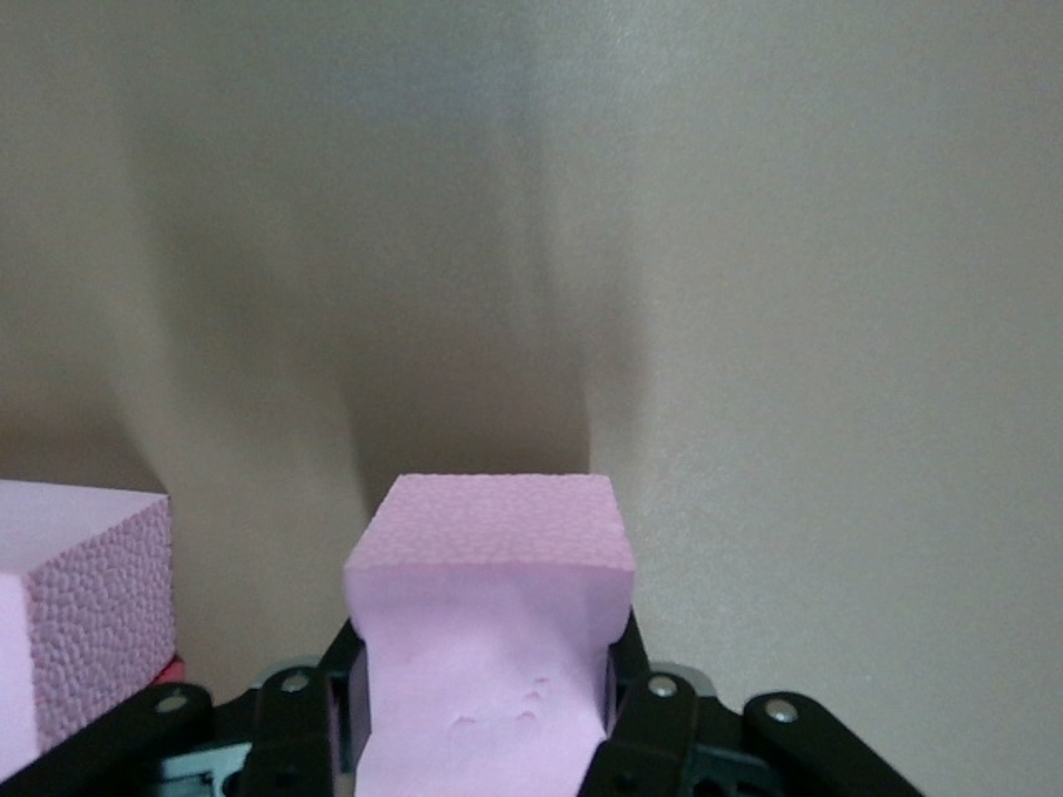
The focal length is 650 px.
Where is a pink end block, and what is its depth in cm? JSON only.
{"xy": [489, 581], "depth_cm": 13.1}
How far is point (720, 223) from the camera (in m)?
0.188
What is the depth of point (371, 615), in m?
0.132
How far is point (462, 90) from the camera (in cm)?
18.3
